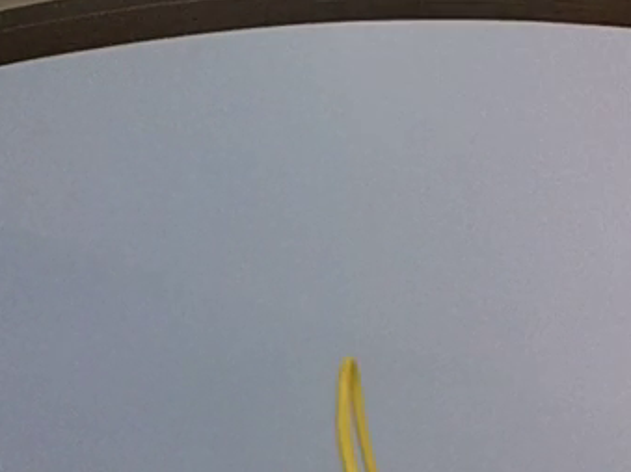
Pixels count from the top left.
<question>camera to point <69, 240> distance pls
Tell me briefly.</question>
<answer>About 525 mm from the camera.</answer>
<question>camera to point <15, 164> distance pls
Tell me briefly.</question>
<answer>About 519 mm from the camera.</answer>
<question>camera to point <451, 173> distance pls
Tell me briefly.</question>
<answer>About 598 mm from the camera.</answer>
